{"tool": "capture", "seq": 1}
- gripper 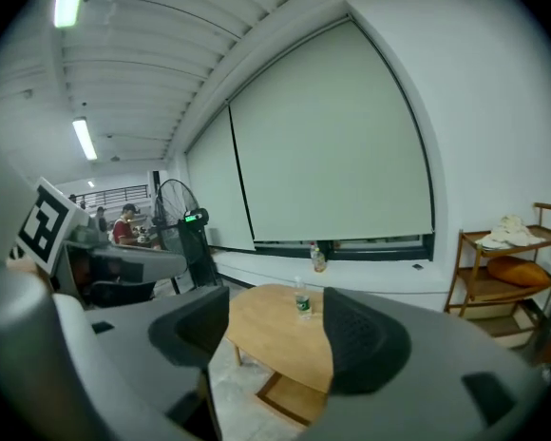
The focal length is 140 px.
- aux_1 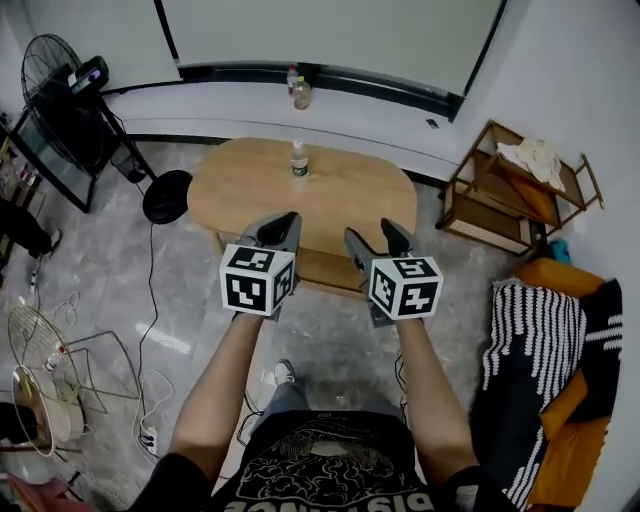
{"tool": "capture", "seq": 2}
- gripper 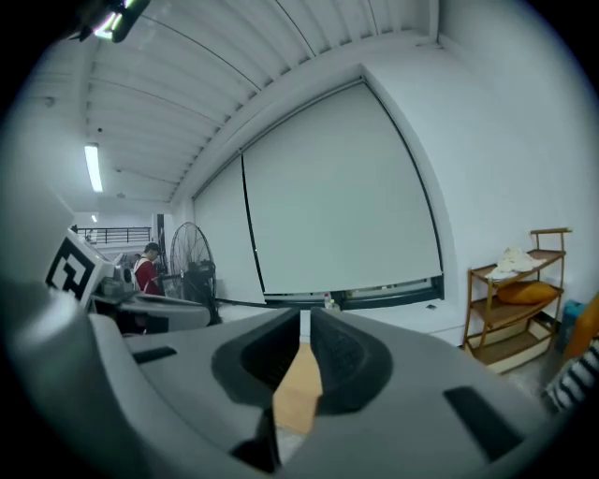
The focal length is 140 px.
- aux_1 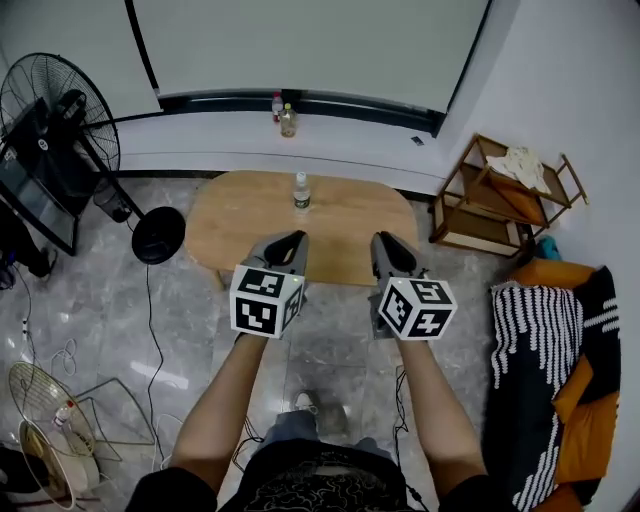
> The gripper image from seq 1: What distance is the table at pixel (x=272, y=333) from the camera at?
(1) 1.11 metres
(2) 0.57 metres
(2) 0.57 metres
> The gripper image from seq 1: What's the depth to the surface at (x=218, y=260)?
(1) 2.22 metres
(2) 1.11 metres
(1) 2.22 metres
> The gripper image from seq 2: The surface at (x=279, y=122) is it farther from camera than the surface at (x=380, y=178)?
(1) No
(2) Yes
(2) Yes
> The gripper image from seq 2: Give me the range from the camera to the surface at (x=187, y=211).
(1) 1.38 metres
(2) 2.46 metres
(2) 2.46 metres
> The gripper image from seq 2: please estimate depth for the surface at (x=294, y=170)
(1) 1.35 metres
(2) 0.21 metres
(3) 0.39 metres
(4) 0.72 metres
(1) 1.35 metres
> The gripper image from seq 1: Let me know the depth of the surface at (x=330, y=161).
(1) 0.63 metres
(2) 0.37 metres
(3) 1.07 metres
(3) 1.07 metres
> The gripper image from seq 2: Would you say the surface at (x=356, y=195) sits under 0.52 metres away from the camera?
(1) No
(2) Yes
(1) No
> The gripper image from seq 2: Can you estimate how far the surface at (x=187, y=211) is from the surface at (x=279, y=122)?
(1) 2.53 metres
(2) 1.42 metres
(1) 2.53 metres
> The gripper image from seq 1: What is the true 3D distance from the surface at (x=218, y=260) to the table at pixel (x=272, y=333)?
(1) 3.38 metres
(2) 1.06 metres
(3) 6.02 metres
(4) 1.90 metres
(4) 1.90 metres
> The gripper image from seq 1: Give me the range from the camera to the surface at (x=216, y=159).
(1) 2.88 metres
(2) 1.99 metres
(2) 1.99 metres
